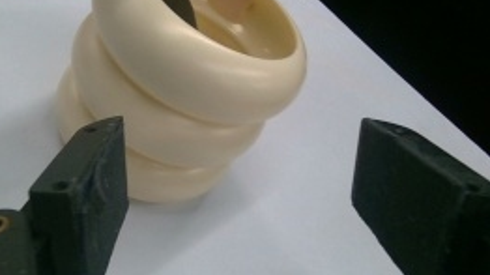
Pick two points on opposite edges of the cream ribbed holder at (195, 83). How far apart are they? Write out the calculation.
Real span: about 9.5 cm
Edge pixels: (91, 1), (253, 141)
Apparent span = sqrt((253 - 91)^2 + (141 - 1)^2) = 214 px
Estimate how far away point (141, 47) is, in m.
0.150
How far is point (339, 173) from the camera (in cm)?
31.9
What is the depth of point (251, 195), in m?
0.257
